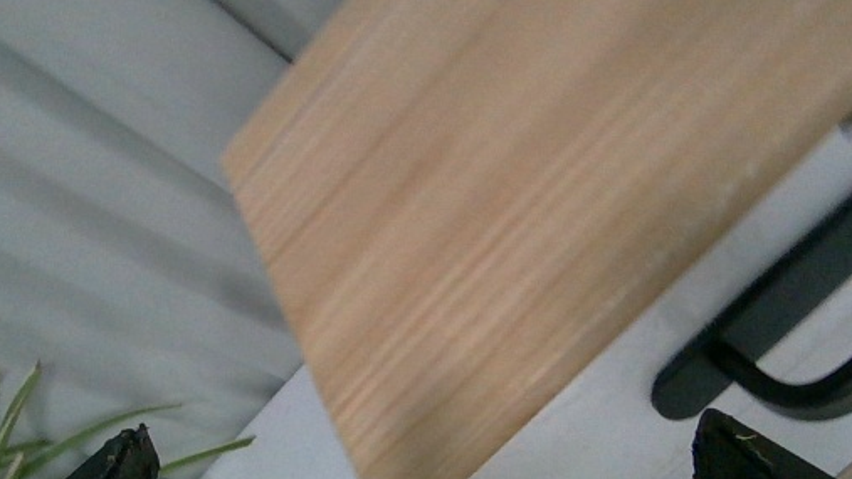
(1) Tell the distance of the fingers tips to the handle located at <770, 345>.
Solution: about 5.2 inches
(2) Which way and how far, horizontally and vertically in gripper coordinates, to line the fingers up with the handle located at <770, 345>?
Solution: 4.2 inches to the right; 1.5 inches down
